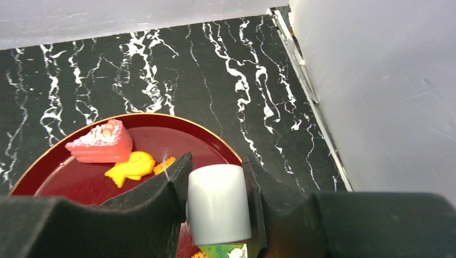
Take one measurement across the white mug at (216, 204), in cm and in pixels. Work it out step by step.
Real span ≈ 3.5 cm
Edges: (212, 165), (221, 243)
Span in pixels = sqrt((221 - 212)^2 + (243 - 165)^2) = 79 px
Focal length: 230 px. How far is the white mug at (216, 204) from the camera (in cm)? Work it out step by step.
Distance = focal length * real span / span in pixels = 230 * 3.5 / 79 = 10.2 cm
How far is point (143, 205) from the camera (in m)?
0.067
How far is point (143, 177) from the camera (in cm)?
30.3
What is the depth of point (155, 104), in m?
0.350
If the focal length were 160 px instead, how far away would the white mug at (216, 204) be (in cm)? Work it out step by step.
Distance = focal length * real span / span in pixels = 160 * 3.5 / 79 = 7.1 cm
